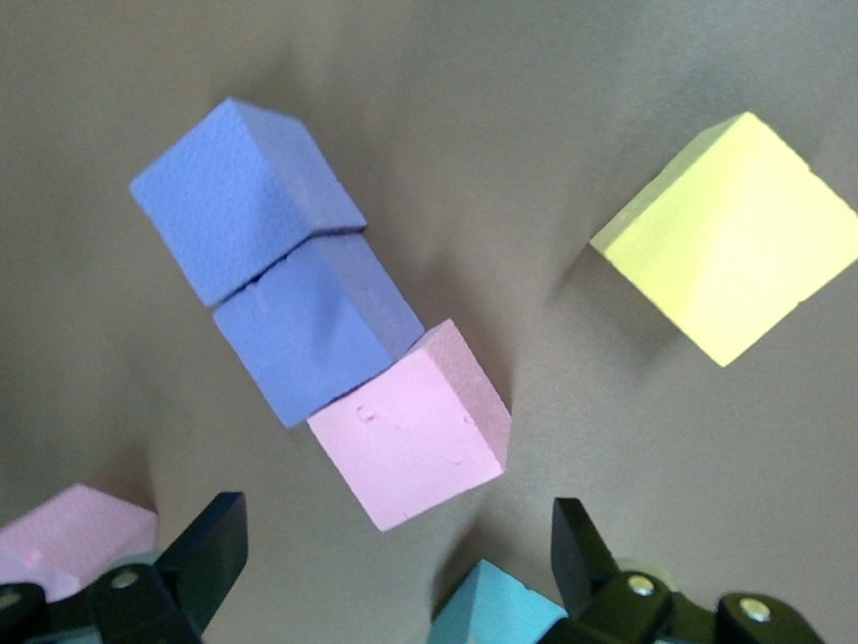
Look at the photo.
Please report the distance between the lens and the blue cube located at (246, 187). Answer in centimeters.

Roughly 20.1 cm.

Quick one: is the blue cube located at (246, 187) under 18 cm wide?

Yes.

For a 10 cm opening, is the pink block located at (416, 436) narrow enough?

Yes.

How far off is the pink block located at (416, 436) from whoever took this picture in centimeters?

Roughly 21.1 cm.

